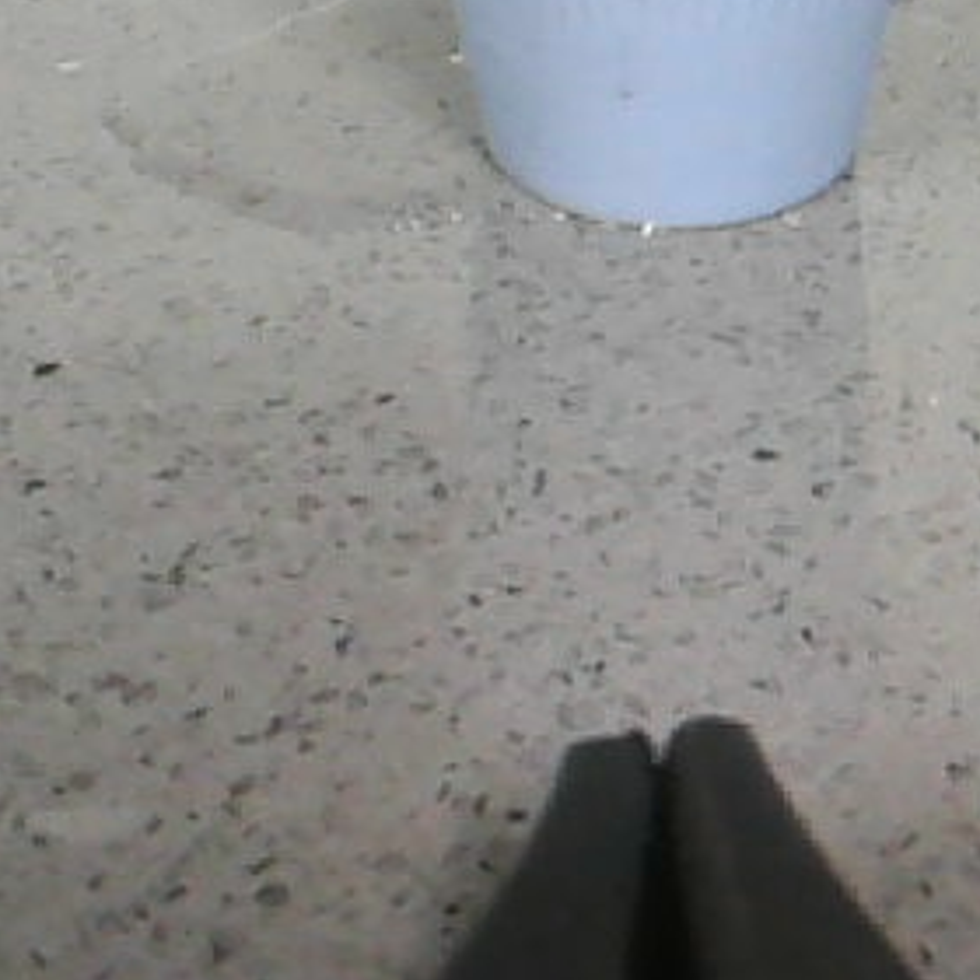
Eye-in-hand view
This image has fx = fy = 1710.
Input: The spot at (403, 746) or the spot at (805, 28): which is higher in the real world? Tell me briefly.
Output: The one that's higher is the spot at (805, 28).
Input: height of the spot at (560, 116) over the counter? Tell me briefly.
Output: The spot at (560, 116) is 0.6 in above the counter.
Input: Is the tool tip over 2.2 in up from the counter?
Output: no
